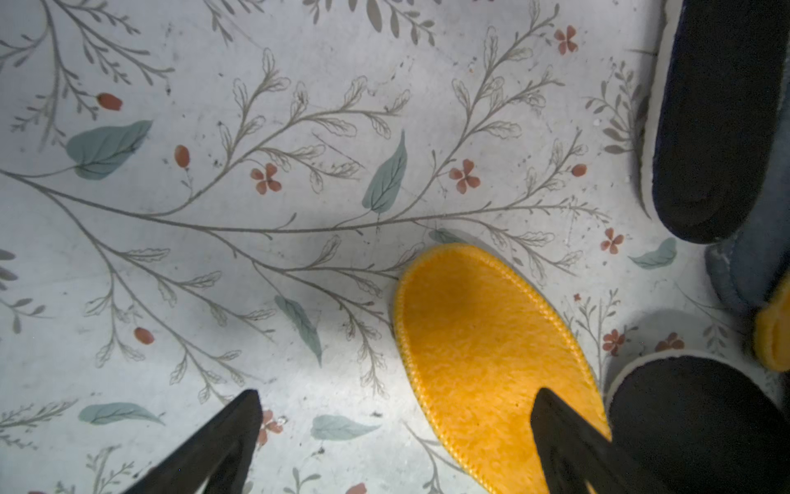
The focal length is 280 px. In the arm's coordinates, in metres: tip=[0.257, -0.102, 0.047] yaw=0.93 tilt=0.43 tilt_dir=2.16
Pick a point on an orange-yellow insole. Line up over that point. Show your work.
Orange-yellow insole: pixel (486, 343)
Where the gripper would land: (383, 354)
Gap right in the image ≈ 0.048 m
Gap up in the image ≈ 0.004 m
Image right, in the arm's axes = (cos(yaw), sin(yaw)) = (cos(0.93), sin(0.93)) = (0.598, 0.802)
Image up, in the arm's axes = (-sin(yaw), cos(yaw)) = (-0.802, 0.598)
Move = gap right · image right + gap up · image up = 0.048 · (0.598, 0.802) + 0.004 · (-0.802, 0.598) = (0.025, 0.041) m
Target = tip + move = (0.257, -0.102) + (0.025, 0.041) = (0.282, -0.061) m
Distance to move = √(0.025² + 0.041²) = 0.048 m
Lined up before moving (within 0.02 m)? 0.048 ≥ 0.02, so no
